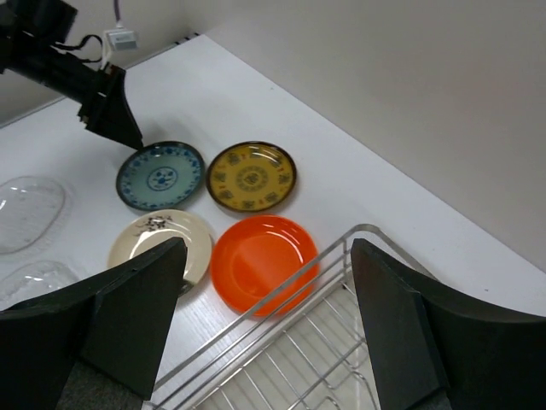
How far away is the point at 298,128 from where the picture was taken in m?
0.635

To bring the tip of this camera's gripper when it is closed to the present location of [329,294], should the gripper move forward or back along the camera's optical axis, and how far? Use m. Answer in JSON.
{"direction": "forward", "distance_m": 0.290}

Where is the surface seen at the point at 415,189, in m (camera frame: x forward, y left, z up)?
(0.546, -0.221, 0.022)

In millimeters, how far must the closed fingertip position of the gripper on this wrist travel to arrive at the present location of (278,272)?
328

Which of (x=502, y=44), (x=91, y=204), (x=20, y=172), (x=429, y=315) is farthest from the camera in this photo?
(x=20, y=172)

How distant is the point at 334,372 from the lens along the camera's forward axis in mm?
381

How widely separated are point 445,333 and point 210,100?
69.4 cm

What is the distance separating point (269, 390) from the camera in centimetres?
37.6

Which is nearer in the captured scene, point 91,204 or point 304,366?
point 304,366

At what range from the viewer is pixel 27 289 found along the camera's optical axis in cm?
47.4

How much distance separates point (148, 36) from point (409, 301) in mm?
921

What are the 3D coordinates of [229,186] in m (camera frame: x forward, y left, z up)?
(0.560, 0.086, 0.026)

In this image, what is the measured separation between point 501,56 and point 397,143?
0.201 meters

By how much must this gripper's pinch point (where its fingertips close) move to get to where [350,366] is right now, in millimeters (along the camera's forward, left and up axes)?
(234, -86, -169)

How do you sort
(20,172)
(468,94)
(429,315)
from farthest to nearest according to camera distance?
(20,172)
(468,94)
(429,315)

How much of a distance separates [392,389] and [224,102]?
26.15 inches

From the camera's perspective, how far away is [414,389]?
0.080 meters

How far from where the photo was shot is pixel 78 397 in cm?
7.5

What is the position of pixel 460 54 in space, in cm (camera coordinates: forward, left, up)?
(38.0, -20.6, 17.0)

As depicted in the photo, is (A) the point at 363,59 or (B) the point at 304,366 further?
(A) the point at 363,59

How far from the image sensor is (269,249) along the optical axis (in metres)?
0.488

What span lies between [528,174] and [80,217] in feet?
2.110

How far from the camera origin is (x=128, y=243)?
1.672 feet

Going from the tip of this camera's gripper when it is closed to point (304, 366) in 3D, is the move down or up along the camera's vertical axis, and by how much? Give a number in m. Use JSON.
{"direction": "down", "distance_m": 0.171}

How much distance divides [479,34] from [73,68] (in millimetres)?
516

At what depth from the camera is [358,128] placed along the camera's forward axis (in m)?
0.589
